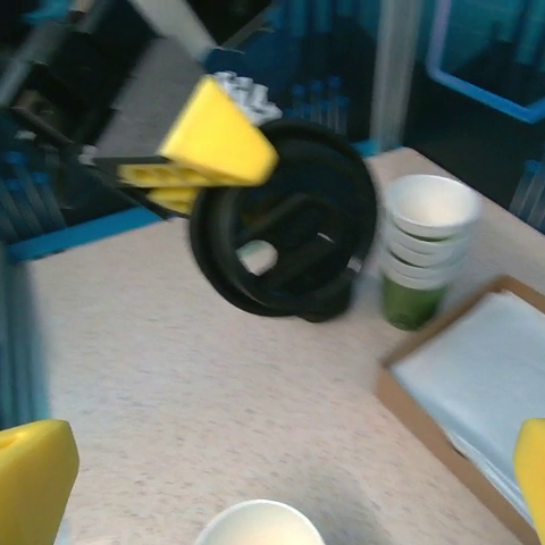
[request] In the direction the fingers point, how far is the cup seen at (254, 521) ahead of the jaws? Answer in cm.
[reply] 13.4cm.
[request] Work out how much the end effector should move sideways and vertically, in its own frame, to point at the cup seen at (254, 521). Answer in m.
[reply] Left: 0.025m, down: 0.219m.
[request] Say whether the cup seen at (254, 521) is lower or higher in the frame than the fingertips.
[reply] Lower.
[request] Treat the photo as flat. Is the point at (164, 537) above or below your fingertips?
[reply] Below.
